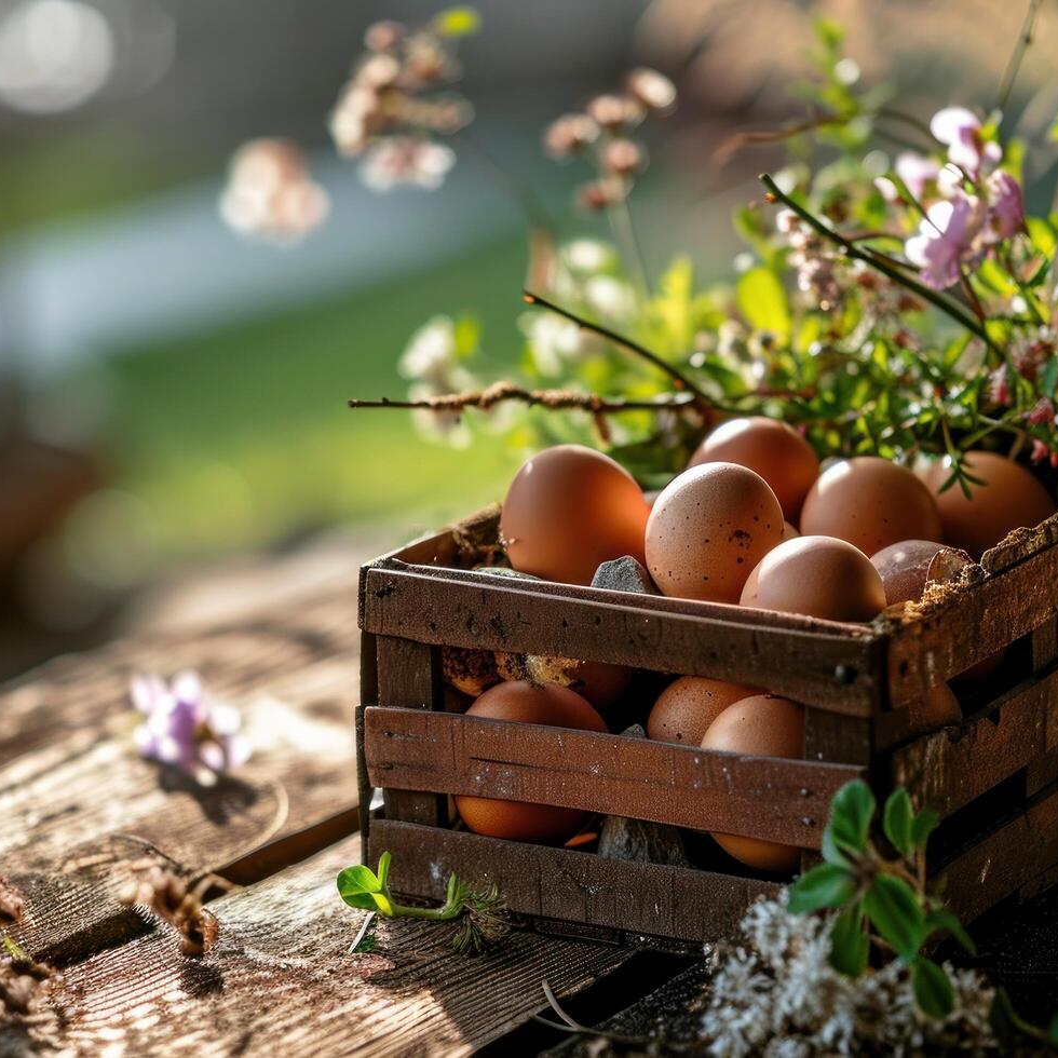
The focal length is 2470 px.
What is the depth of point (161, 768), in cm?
103.2
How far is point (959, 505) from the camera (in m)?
0.907
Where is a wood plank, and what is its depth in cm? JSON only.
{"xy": [623, 634], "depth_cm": 80.2}
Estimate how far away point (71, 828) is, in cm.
96.4
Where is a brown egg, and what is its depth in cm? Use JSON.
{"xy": [761, 741], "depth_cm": 79.4}
